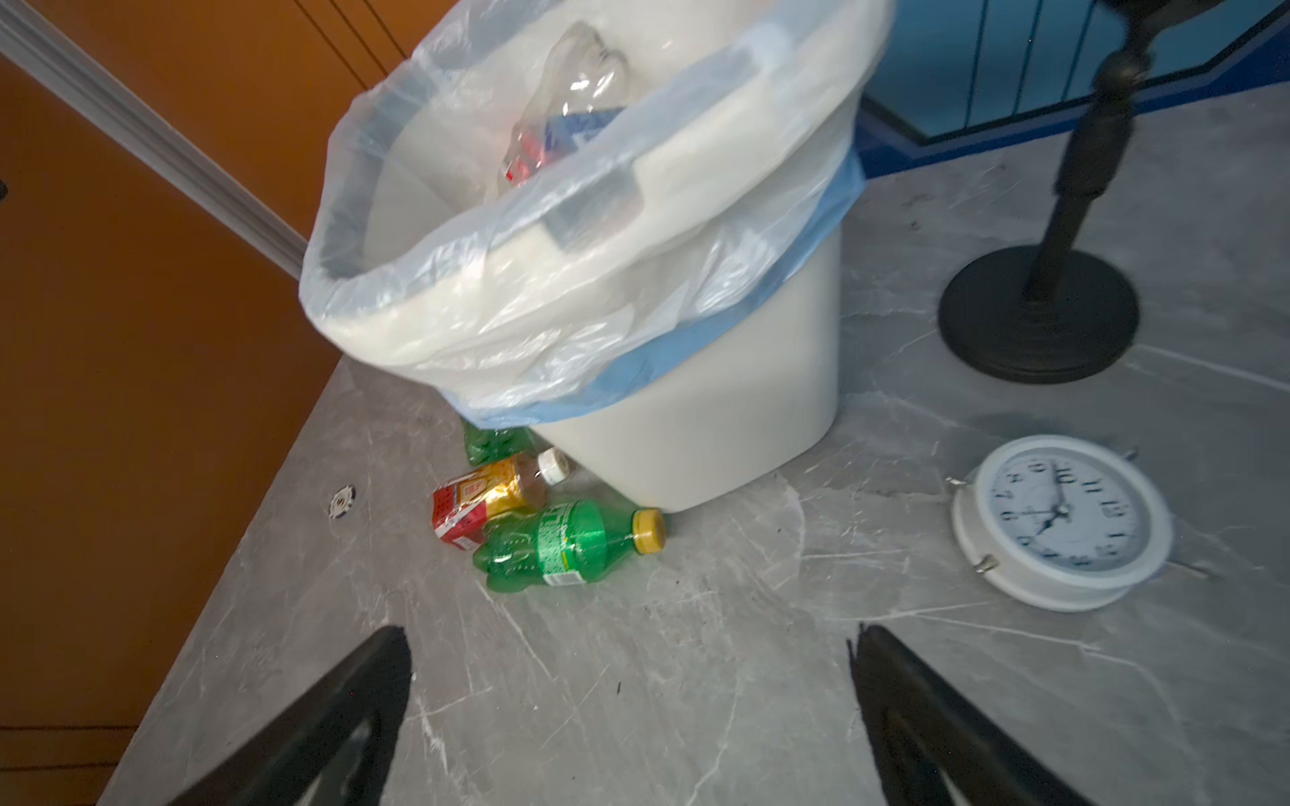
Operator: Could you tell me how long the green bottle seen at x=566, y=544 is in the real world?
A) 162 mm
B) 97 mm
Robot: A)
Operator: Please report the distance between the lens and the green bottle seen at x=566, y=544.
A) 85 mm
B) 216 mm
C) 136 mm
D) 344 mm
Robot: D)
Operator: How far off is the yellow cap from whoever took this picture?
A) 238 mm
B) 344 mm
Robot: B)
Operator: Distance between the yellow cap seen at x=647, y=522 and the green bottle seen at x=566, y=544 please
A) 63 mm
B) 102 mm
C) 39 mm
Robot: A)
